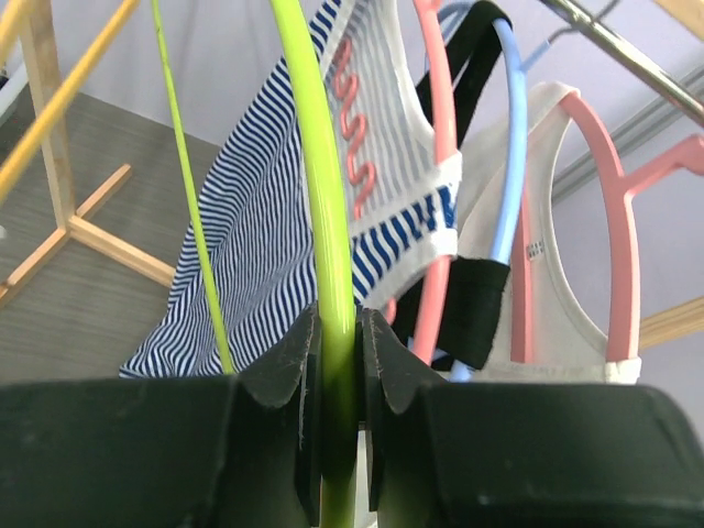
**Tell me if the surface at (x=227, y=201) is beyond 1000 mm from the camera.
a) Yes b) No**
b) No

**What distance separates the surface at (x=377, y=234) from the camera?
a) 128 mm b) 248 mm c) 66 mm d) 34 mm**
b) 248 mm

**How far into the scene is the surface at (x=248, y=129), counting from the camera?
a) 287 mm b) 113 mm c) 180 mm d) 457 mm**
d) 457 mm

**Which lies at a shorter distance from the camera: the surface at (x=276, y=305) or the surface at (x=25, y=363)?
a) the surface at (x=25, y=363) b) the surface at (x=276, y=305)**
b) the surface at (x=276, y=305)

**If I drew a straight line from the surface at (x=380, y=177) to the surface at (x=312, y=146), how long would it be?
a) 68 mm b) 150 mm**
b) 150 mm

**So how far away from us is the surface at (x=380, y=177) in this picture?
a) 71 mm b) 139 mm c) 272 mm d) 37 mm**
c) 272 mm

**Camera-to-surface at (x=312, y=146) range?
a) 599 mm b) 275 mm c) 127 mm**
c) 127 mm

